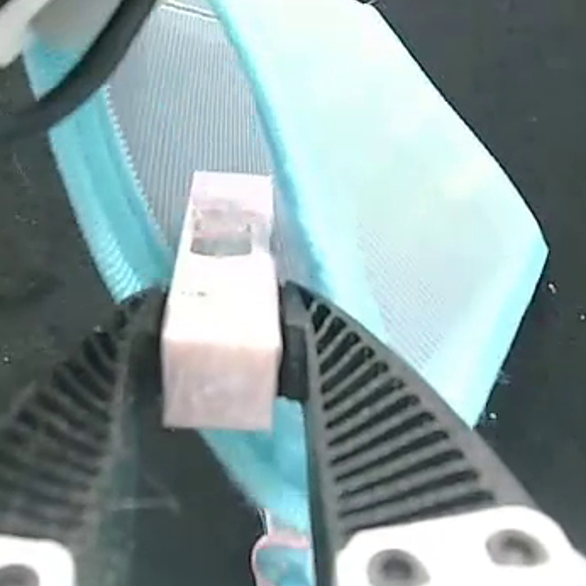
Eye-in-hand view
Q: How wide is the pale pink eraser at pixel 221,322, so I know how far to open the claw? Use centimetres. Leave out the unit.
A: 1.8
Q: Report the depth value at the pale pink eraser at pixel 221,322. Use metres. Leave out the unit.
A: 0.120
